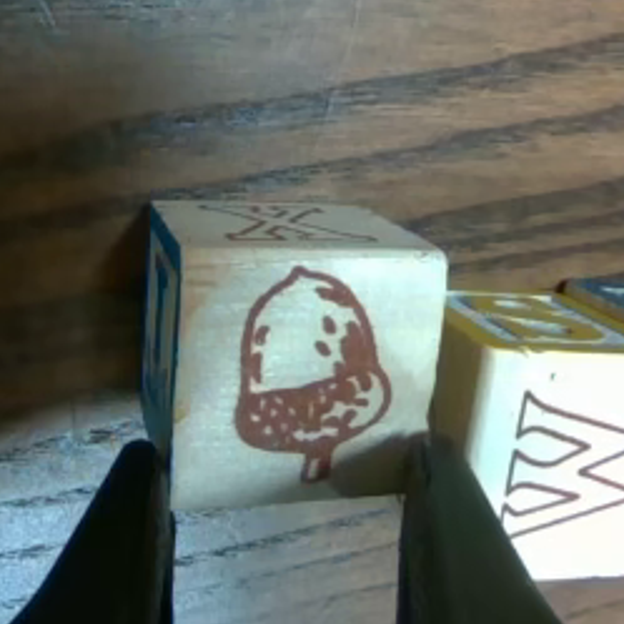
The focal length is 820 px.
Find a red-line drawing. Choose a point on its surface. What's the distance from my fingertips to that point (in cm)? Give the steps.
Where the fingertips would meet: at (264, 488), depth: about 9.5 cm
Red-line drawing: at (312, 389), depth: about 8.8 cm
Forward = object depth - fingertip depth = 8.8 - 9.5 = -0.7 cm
Right of the fingertips: about 0.5 cm
Down from the fingertips: about -1.3 cm
Total distance = sqrt(forward^2 + right^2 + down^2) = sqrt((-0.7)^2 + 0.5^2 + (-1.3)^2) = 1.6 cm
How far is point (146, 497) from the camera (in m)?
0.078
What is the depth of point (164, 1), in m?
0.107
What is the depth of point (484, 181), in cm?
12.3
